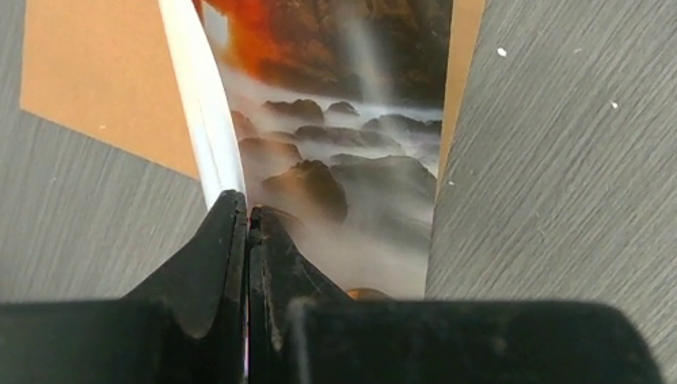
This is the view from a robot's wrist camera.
What margin of depth does point (379, 122) have over point (674, 27)? Tell me briefly.
2.8 in farther.

As seen in the photo, which lies farther from the camera: point (603, 143) or point (141, 257)? Answer in a sentence.
The farther one is point (141, 257).

Determine whether point (65, 59) or point (578, 21) is closer to the camera. Answer in a sentence.
Point (578, 21) is closer to the camera.

